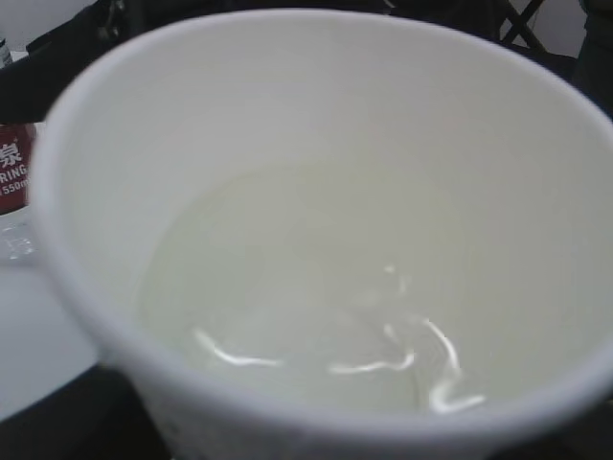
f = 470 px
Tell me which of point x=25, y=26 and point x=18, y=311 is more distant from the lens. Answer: Point x=25, y=26 sits farther back.
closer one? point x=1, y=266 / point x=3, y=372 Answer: Point x=3, y=372 is closer to the camera.
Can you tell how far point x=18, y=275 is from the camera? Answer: Roughly 10.8 inches.
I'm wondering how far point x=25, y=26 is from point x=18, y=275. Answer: Looks like 21.3 inches.
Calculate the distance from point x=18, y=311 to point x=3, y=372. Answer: Approximately 1.5 inches.
